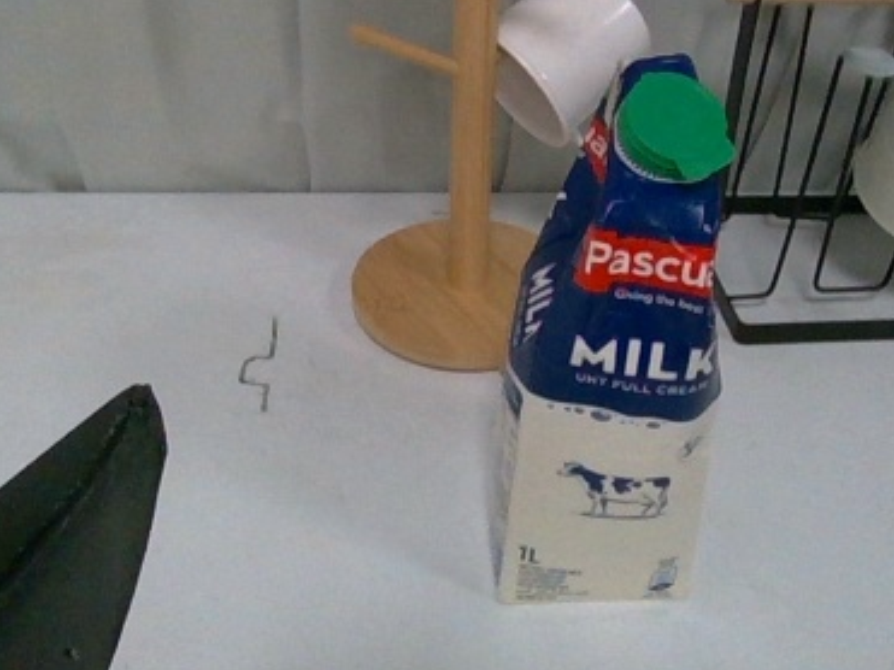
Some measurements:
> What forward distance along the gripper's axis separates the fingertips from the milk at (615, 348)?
The approach depth from the fingertips to the milk at (615, 348) is about 0.15 m.
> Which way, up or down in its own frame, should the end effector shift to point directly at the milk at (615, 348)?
In gripper coordinates, the vertical direction toward the milk at (615, 348) is down.
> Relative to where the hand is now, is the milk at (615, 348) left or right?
In this image, the milk at (615, 348) sits on the gripper's right.
